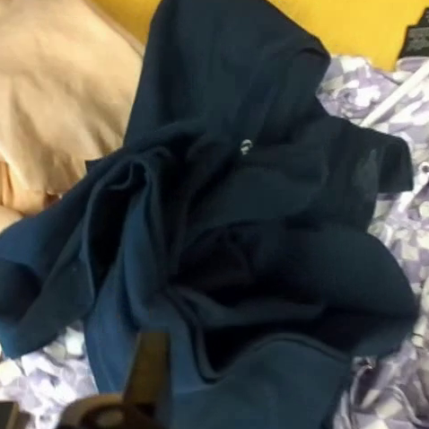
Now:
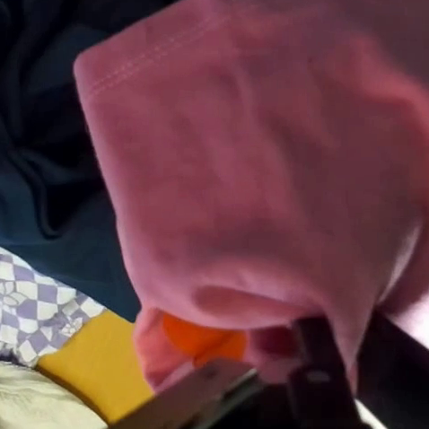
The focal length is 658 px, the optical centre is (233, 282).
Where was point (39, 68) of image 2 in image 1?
[201, 208]
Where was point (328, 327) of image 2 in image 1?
out of view
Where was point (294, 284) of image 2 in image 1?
out of view
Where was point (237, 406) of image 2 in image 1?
on the gripper
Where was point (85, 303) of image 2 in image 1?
out of view
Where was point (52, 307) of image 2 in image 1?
out of view
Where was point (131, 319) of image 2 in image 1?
out of view
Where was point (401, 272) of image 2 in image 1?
out of view
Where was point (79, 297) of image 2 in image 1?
out of view
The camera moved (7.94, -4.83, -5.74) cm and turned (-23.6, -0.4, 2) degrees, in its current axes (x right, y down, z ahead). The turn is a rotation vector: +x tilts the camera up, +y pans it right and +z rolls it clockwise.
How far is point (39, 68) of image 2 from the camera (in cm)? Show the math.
Same point in image 1: (201, 208)
Lens distortion: small
Corrected for the turn = (201, 208) rotated by (23.6, 0.4, -2) degrees = (193, -97)
Parallax in y = -97 − 68 = -165 px
Pixels from centre = -97 − 282 = -379 px
Depth = (focal length × move down − pixels from centre × move ahead) / parallax = (658 × (-4.83) − (-379) × (-5.74)) / (-165) = (-3178.14 − 2175.46) / (-165) = -5353.6 / (-165) = 32.4 cm
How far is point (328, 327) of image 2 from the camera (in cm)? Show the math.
Same point in image 1: out of view, so can't triangulate
Depth by eye ≈ 14.2 cm
